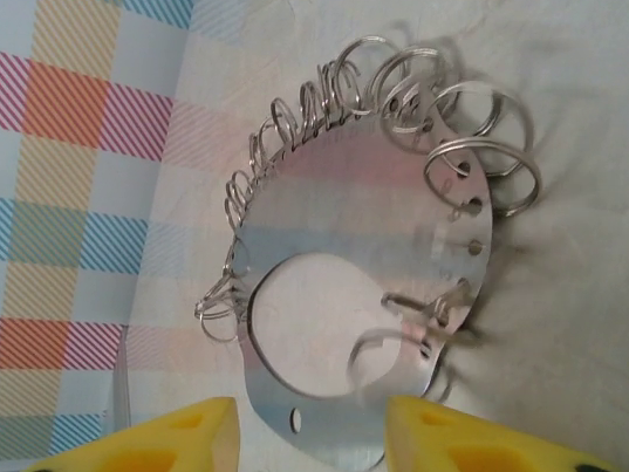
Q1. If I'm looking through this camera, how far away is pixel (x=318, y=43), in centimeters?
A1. That's 20.0 centimeters.

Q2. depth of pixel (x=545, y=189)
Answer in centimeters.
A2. 9.2 centimeters or so.

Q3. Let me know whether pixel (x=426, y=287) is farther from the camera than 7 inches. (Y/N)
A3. N

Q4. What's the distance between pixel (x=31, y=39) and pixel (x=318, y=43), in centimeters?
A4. About 48.6 centimeters, straight-line.

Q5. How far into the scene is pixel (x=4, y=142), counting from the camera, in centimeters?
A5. It's about 55.1 centimeters away.

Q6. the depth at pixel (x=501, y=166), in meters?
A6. Approximately 0.103 meters.

